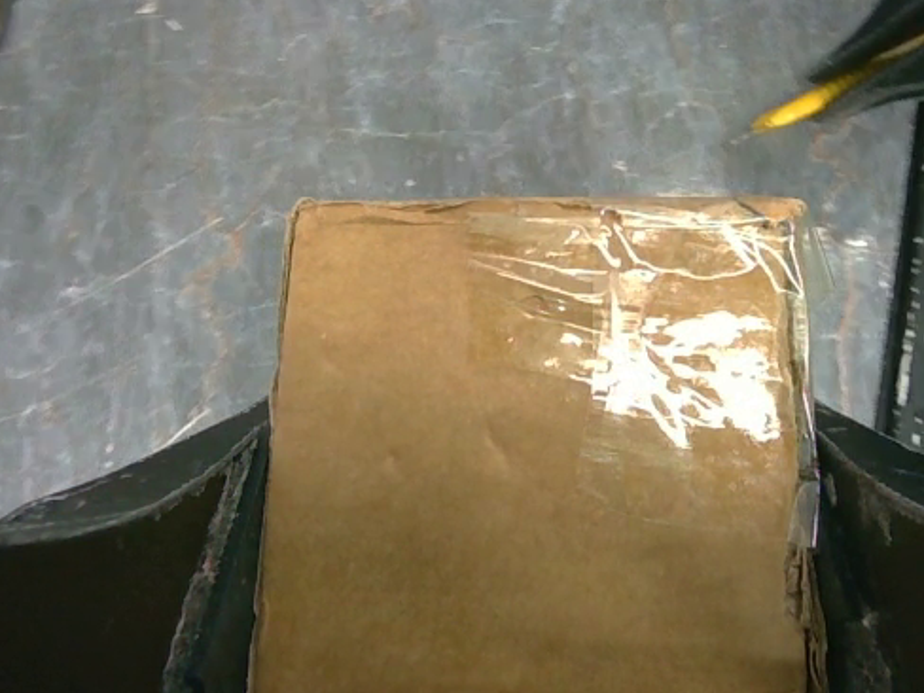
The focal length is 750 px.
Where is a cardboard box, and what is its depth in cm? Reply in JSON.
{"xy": [540, 517], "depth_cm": 10.1}
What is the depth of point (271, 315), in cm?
34.1
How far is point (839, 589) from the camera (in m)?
0.097
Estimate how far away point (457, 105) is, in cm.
34.6
